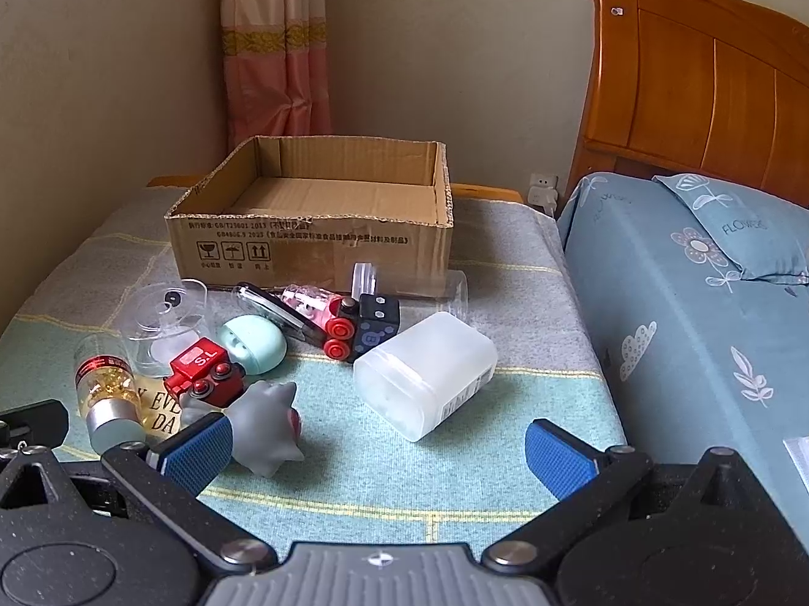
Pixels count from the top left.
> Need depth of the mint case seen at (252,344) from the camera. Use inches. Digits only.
13.0
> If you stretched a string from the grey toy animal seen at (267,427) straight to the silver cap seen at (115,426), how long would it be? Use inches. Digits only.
4.0
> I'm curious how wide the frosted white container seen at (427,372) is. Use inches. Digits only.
2.6
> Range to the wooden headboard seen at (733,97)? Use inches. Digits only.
34.2
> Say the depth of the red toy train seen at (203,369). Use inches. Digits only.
11.8
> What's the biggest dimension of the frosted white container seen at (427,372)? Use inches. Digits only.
3.6
